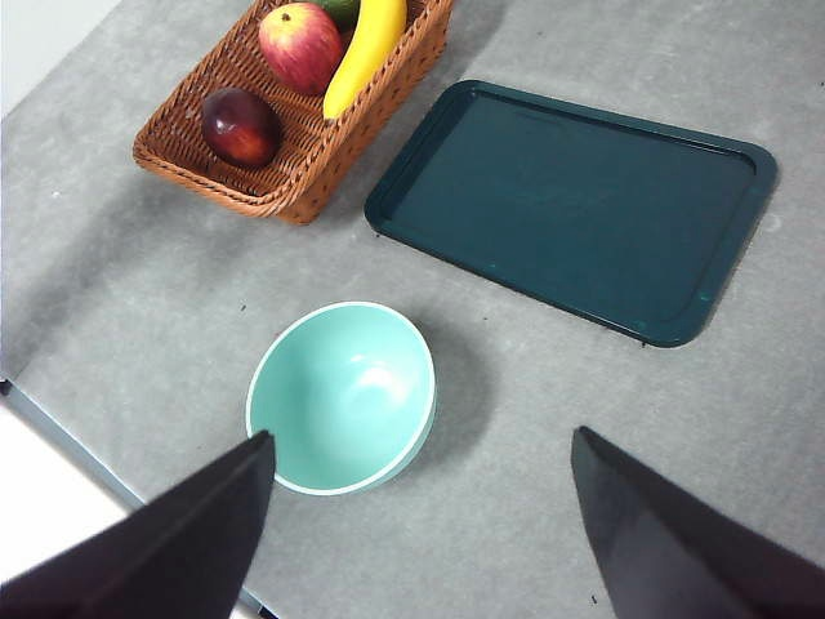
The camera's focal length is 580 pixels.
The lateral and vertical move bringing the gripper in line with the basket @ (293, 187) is 3.7 inches left and 0.0 inches up.
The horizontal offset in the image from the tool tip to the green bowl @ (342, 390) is 2.2 inches left.
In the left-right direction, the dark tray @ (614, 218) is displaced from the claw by 5.2 inches right.
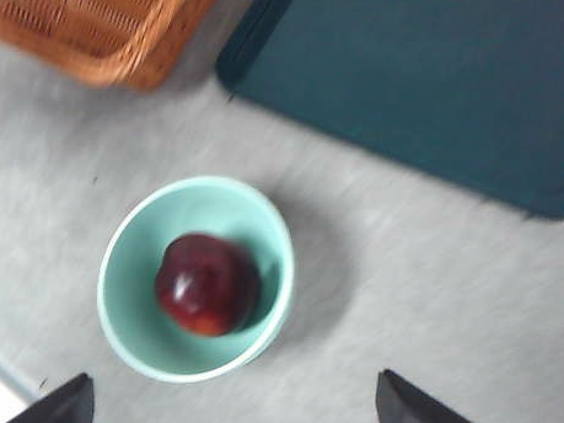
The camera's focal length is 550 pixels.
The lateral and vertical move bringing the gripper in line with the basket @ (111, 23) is 4.1 inches left and 3.4 inches up.
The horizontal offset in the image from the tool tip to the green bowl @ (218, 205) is 0.4 inches left.
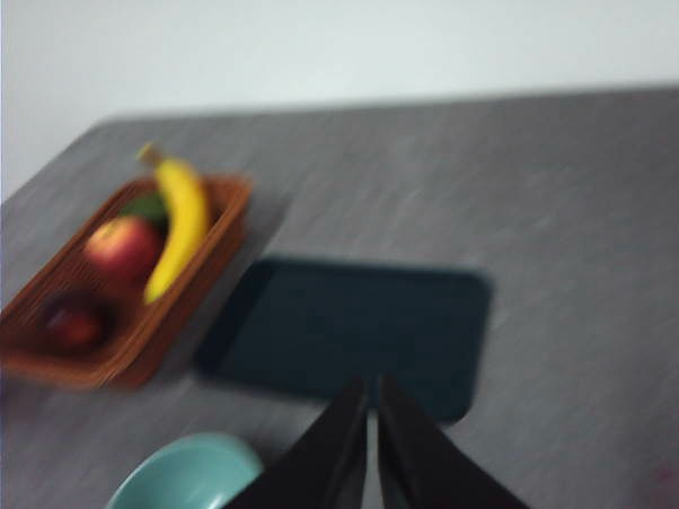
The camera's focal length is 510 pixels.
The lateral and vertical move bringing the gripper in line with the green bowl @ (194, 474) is 5.3 inches left and 8.5 inches down.
